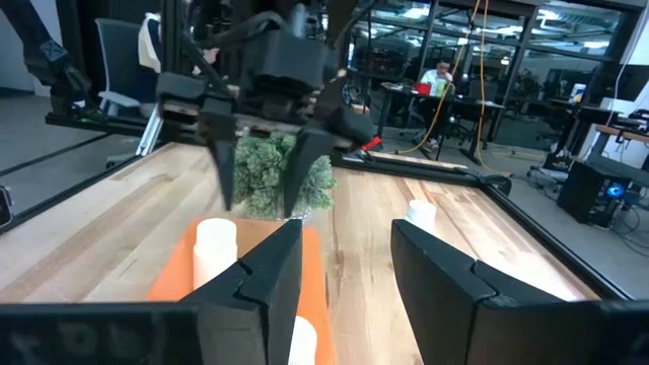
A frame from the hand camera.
* **the plant ahead of fingertips along the tool axis (centimetres):** 27.6
* **sideways offset of the plant from fingertips (centimetres):** left 8.3
